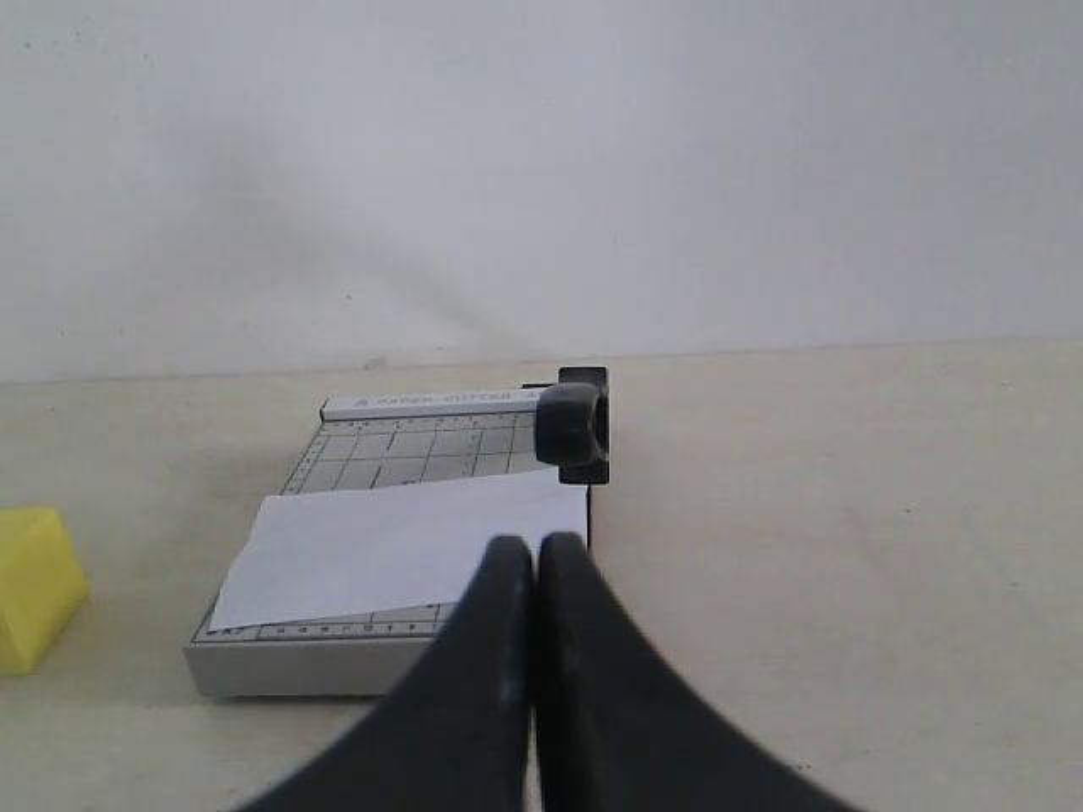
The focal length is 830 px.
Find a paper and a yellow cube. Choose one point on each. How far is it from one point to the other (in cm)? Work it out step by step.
Paper: at (332, 554), depth ≈ 42.7 cm
Yellow cube: at (43, 579), depth ≈ 44.1 cm
Difference across the image ≈ 15.5 cm
Depth difference = 44.1 − 42.7 = 1.4 cm
Straight-line distance = √(difference across the image² + depth difference²) = √(15.5² + 1.4²) = 15.6 cm
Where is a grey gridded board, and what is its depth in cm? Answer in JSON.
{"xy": [408, 438], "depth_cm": 53.0}
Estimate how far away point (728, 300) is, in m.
0.664
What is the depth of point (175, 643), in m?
0.436
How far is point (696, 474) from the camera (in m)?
0.529
